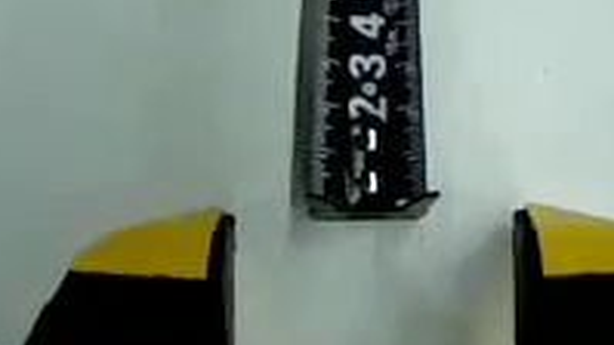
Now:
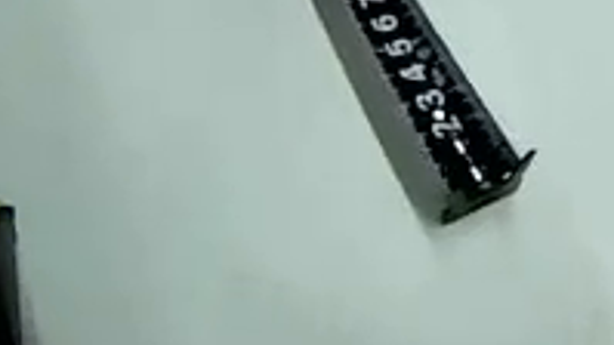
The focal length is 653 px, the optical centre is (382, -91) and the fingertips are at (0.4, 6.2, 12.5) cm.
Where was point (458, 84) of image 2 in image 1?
[408, 61]
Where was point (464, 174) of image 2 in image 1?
[351, 178]
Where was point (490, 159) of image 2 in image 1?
[394, 173]
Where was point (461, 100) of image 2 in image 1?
[402, 82]
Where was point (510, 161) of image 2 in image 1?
[414, 188]
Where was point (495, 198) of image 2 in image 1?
[379, 217]
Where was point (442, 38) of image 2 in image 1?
out of view
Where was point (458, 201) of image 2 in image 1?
[331, 206]
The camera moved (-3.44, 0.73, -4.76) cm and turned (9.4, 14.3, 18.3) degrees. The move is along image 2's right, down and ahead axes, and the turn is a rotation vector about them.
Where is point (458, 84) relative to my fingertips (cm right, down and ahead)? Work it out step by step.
Same point in image 1: (408, 61)
Lens distortion: small
With the camera's turn undone = (408, 61) rotated by (-9.4, -14.3, -18.3) degrees = (311, 190)
Disparity in x = 311 − 458 = -147 px
Pixels from centre = 311 − 382 = -71 px
Depth = (focal length × move right − pixels from centre × move ahead) ÷ disparity = (653 × (-3.44) − (-71) × (-4.76)) ÷ (-147) = (-2246.32 − 337.96) ÷ (-147) = -2584.28 ÷ (-147) = 17.6 cm
Right of the camera ≈ 2.1 cm
Down from the camera ≈ 4.9 cm
Offset = (right, down, depth) − fingertips = (2.1, 4.9, 17.6) − (0.4, 6.2, 12.5) = (1.7, -1.3, 5.1) cm
Would closing now pinch that exact spot? no
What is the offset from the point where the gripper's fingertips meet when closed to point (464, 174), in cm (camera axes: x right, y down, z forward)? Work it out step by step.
Same point in image 1: (351, 178)
Lens distortion: noticeable, but triangulation still works here
With the camera's turn undone = (351, 178) rotated by (-9.4, -14.3, -18.3) degrees = (292, 345)
Disparity in x = 292 − 464 = -172 px
Pixels from centre = 292 − 382 = -90 px
Depth = (focal length × move right − pixels from centre × move ahead) ÷ disparity = (653 × (-3.44) − (-90) × (-4.76)) ÷ (-172) = (-2246.32 − 428.4) ÷ (-172) = -2674.72 ÷ (-172) = 15.6 cm
Right of the camera ≈ 2.1 cm
Down from the camera ≈ 6.8 cm
Offset = (right, down, depth) − fingertips = (2.1, 6.8, 15.6) − (0.4, 6.2, 12.5) = (1.7, 0.6, 3.1) cm
Would closing now pinch that exact spot? no
